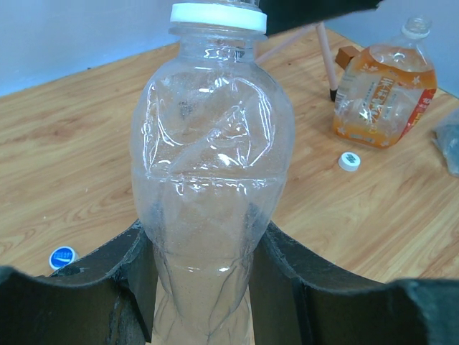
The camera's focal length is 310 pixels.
Input: To make the bottle at pixel (387, 86)'s bounding box enclose the white cap at pixel (254, 19) as well, do you extend it on the left or right side?
Output: Left
Input: In the camera's view, which way would the white cap at pixel (254, 19) need to slide to line up with the bottle at pixel (387, 86): right or left?
Output: Right
